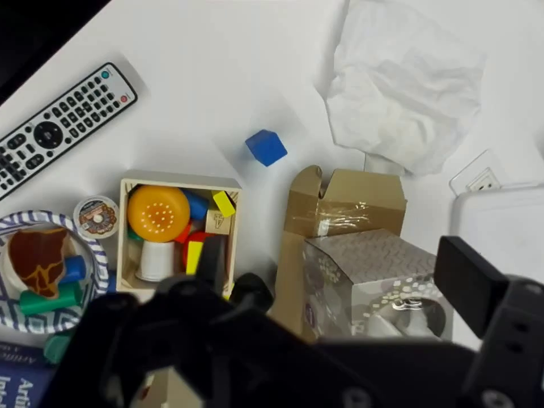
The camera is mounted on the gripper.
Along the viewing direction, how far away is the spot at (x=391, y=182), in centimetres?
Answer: 51.0 centimetres, roughly.
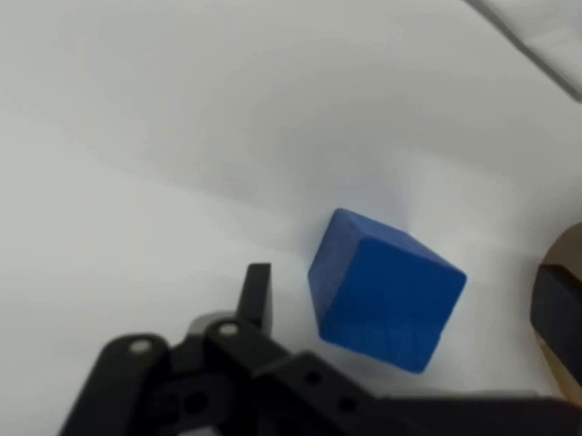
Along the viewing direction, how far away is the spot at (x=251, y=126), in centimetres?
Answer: 18.0 centimetres, roughly.
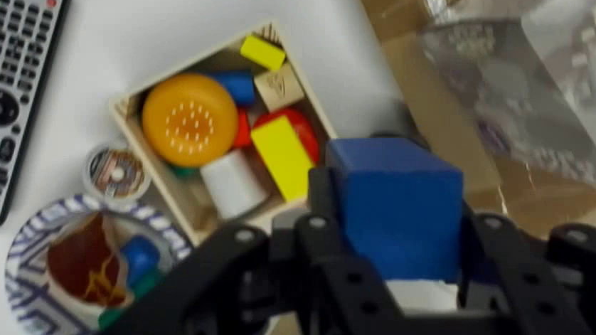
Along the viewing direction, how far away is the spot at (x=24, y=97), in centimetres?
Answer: 37.3 centimetres, roughly.
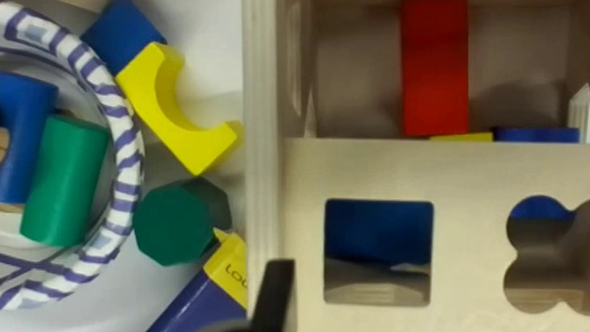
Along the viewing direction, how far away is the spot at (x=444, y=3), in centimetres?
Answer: 27.2 centimetres, roughly.
